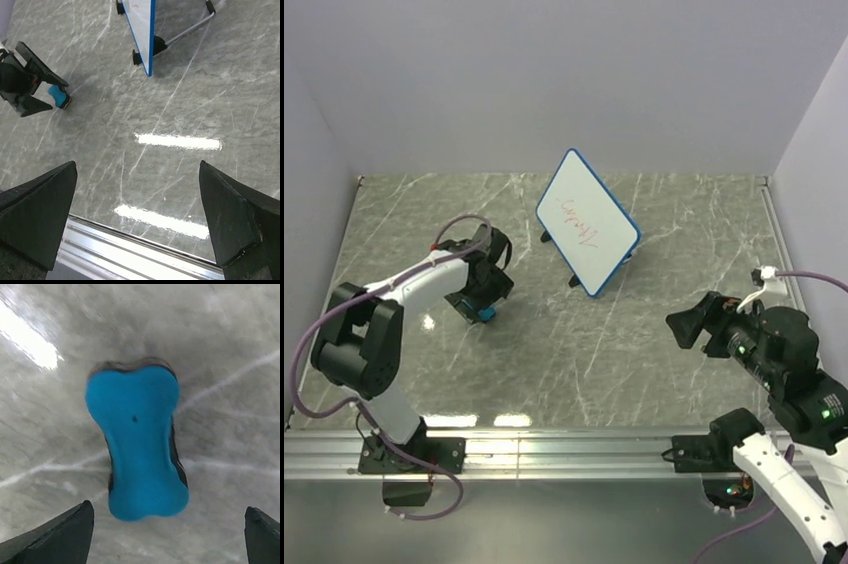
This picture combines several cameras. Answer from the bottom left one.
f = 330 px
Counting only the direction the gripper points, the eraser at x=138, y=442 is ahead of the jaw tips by 2 centimetres.
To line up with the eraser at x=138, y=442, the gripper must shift left.
